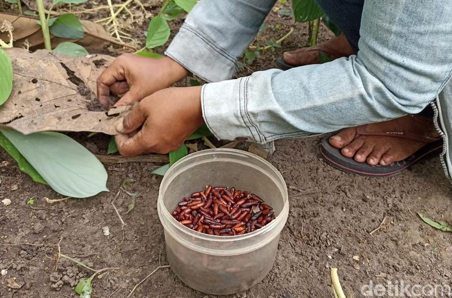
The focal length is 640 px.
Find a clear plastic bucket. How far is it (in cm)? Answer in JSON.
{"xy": [220, 250], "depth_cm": 69.4}
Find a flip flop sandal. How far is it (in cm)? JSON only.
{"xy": [379, 169], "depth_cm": 89.4}
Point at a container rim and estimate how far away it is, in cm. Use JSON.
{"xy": [216, 237], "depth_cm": 68.5}
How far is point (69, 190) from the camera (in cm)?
80.0
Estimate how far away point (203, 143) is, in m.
0.910
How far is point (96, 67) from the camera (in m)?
0.868
